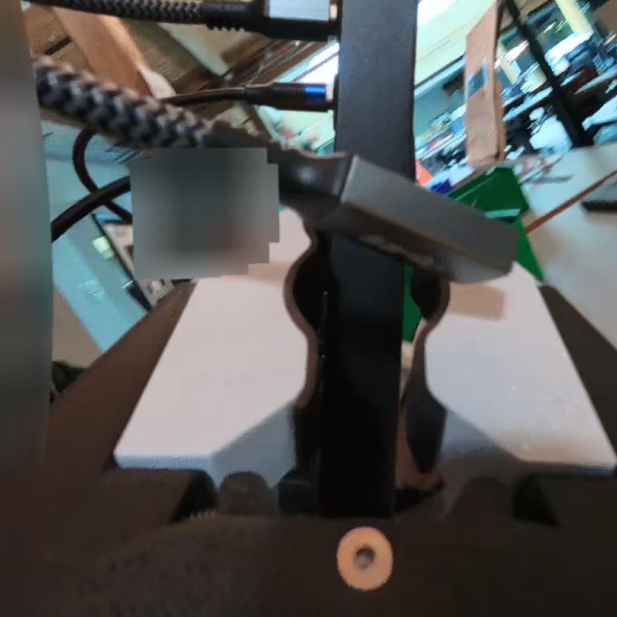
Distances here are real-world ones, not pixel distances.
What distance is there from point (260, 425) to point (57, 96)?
0.053 metres

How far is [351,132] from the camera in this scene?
0.375 feet

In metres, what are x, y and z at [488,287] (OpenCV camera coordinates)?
(0.035, -0.005, 0.090)

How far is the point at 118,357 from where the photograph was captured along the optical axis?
84mm

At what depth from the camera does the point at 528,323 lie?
0.268 ft

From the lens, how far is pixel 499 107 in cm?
119.8

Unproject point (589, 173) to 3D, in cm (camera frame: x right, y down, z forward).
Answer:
(62.0, -29.9, 94.6)

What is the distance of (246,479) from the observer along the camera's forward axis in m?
0.066

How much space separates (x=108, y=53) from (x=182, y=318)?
2329 mm

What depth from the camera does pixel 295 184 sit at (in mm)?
74

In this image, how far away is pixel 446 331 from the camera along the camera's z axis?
0.082m

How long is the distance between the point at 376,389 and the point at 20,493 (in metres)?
0.076

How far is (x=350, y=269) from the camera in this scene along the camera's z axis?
0.120 meters

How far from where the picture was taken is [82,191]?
15.877ft

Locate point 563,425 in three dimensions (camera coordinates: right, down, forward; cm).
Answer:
(3.7, 1.6, 6.7)
